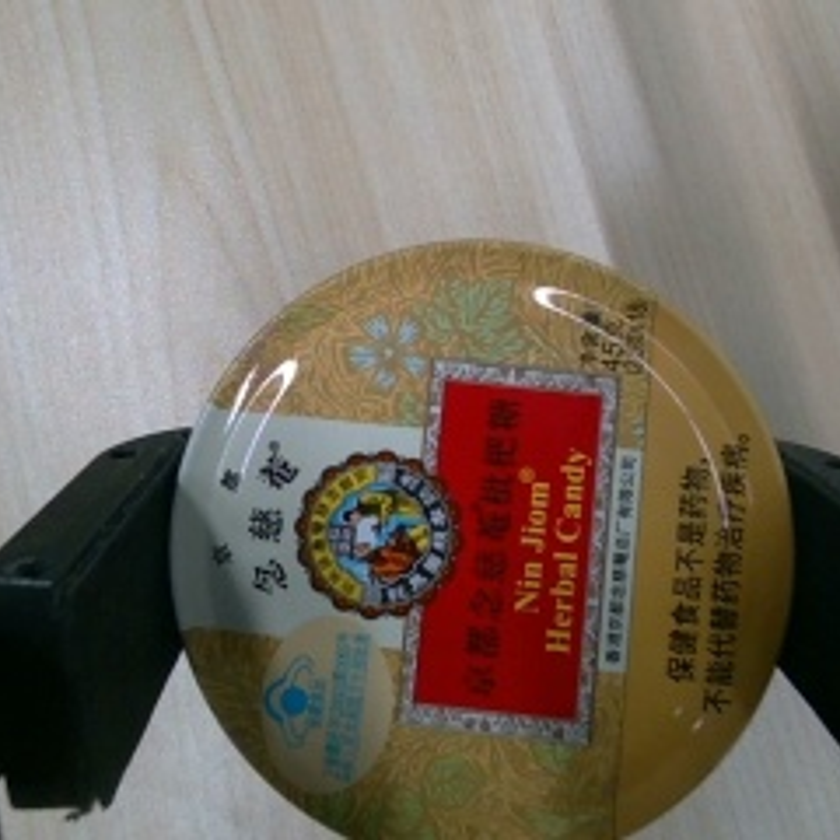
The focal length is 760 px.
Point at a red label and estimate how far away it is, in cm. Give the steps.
Location: (502, 656)
Edge pixels: (497, 713), (529, 389)
Apparent size = √((529 - 497)² + (713 - 389)²) = 326 px
Actual size ≈ 3.4 cm
Depth = focal length × actual size / apparent size = 760 × 3.4 / 326 = 7.9 cm
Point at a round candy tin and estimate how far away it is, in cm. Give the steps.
Location: (481, 544)
Edge pixels: (173, 539), (789, 539)
Apparent size = 789 - 173 = 616 px
Actual size ≈ 6.6 cm
Depth = focal length × actual size / apparent size = 760 × 6.6 / 616 = 8.1 cm
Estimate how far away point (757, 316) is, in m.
0.15
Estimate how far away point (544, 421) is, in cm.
8.0
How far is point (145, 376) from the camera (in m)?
0.15
